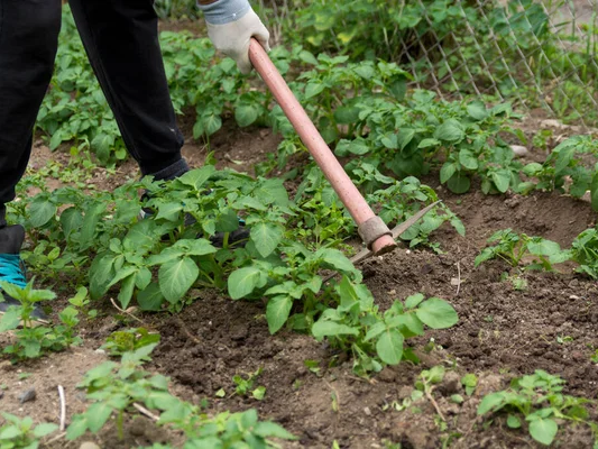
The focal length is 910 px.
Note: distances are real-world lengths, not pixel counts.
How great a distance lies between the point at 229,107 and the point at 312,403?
2.33m

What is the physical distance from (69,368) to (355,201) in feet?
3.22

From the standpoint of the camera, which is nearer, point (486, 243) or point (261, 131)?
point (486, 243)

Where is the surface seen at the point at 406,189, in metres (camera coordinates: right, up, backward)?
(0.40, 0.13, -3.36)

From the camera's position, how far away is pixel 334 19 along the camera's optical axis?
4.99m

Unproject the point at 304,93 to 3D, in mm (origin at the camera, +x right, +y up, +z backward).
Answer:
(25, 580, -4043)

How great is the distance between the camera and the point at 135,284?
2849mm

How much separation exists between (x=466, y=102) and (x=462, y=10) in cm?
97

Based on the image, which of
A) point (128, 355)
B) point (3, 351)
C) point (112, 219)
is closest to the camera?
point (128, 355)

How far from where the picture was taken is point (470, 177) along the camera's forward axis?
3.77 meters

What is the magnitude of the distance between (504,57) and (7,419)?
355 cm

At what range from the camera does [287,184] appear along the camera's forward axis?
394cm

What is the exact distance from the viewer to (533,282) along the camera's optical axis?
10.1 ft

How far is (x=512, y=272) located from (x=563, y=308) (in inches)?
10.6

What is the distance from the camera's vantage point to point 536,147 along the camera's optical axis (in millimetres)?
4088

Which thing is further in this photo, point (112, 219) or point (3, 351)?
point (112, 219)

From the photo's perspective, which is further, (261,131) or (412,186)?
(261,131)

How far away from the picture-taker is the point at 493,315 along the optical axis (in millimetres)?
2885

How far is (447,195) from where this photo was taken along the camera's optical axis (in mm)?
3758

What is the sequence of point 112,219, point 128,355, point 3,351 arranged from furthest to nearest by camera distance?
point 112,219, point 3,351, point 128,355

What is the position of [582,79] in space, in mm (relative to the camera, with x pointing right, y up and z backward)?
(1460, 747, -4701)

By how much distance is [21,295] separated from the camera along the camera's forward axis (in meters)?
2.54

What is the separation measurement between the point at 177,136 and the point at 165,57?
145cm
